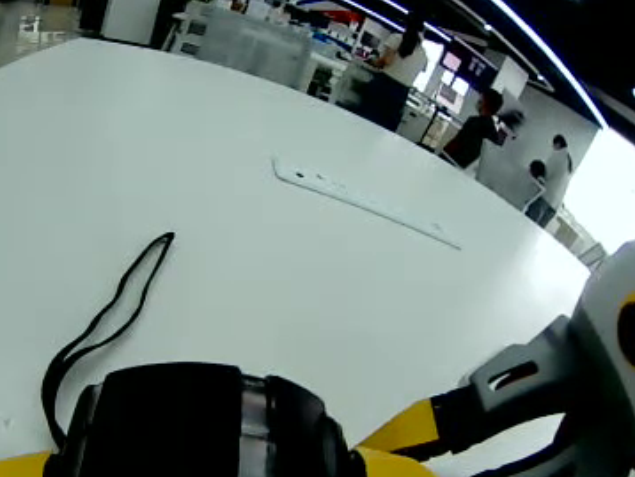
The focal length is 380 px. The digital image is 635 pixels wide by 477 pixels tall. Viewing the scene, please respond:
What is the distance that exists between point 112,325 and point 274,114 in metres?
0.554

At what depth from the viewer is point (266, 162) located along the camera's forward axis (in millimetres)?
446

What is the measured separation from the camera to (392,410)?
22.2 cm

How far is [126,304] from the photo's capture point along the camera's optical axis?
18.8 cm

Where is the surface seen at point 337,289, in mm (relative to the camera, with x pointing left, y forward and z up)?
(-17, 297, -40)

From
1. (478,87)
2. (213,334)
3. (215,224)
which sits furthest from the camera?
(478,87)

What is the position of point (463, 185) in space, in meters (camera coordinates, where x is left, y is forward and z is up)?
(-0.424, 1.012, 0.158)

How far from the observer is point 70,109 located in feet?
1.174

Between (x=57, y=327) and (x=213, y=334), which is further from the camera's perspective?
(x=213, y=334)

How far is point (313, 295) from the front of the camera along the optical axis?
277 millimetres

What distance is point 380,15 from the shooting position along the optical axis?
213.83 inches

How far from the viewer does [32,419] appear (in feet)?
0.364

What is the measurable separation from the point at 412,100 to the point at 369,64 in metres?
0.680

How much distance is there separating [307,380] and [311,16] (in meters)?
5.947

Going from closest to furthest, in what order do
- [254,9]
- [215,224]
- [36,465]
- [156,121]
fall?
[36,465]
[215,224]
[156,121]
[254,9]

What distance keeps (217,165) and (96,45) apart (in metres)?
0.635

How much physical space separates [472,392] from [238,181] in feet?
0.961

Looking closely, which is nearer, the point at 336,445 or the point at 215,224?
the point at 336,445

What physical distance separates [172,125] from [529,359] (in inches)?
17.14

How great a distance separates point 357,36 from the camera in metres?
5.168

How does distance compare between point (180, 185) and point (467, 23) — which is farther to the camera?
point (467, 23)

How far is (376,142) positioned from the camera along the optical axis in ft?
2.798

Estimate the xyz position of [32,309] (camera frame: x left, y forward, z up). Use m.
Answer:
(0.147, 0.152, -0.034)
